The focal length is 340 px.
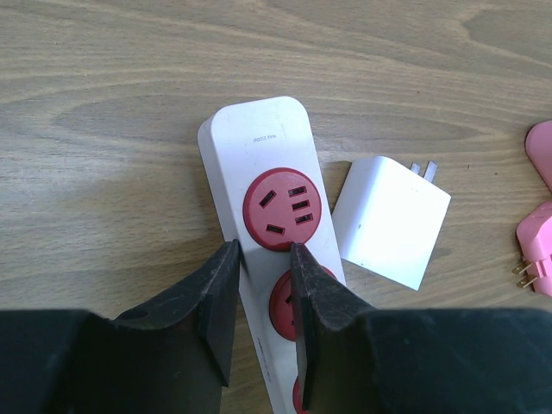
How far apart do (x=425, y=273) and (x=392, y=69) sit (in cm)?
13.0

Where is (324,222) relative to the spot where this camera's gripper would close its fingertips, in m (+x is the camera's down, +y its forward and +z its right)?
(-0.011, 0.006, 0.027)

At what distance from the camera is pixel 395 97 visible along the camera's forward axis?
203mm

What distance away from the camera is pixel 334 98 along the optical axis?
0.614 ft

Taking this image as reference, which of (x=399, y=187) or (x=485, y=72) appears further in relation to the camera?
(x=485, y=72)

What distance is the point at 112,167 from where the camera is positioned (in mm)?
148

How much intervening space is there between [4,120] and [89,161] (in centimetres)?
3.3

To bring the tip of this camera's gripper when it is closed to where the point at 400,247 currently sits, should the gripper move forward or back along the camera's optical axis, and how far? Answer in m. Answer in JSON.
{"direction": "forward", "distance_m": 0.023}

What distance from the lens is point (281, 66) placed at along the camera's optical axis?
175mm

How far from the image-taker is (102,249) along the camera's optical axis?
14.8 cm

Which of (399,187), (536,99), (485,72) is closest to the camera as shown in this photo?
(399,187)

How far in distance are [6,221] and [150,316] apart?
10.6 centimetres

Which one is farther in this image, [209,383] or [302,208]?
[302,208]

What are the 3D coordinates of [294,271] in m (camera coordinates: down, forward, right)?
(0.021, 0.119, 0.006)

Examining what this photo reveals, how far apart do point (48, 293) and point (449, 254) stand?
229 millimetres

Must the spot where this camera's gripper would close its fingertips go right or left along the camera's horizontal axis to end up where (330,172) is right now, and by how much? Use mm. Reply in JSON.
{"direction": "right", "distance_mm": 35}

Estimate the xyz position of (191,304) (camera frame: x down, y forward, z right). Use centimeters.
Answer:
(2.2, 8.2, -2.1)

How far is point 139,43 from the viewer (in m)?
0.149

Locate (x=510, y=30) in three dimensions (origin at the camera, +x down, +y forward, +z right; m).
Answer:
(-0.129, 0.238, 0.165)

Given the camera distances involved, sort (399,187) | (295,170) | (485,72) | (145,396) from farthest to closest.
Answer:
(485,72) → (399,187) → (295,170) → (145,396)

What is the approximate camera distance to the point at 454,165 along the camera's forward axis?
22.4 cm

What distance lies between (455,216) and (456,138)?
2.07 inches

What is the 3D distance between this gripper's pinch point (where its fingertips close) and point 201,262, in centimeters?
3.6

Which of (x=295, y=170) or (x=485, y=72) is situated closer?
(x=295, y=170)

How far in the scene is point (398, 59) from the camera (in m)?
0.202

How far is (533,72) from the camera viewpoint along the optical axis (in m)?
0.249
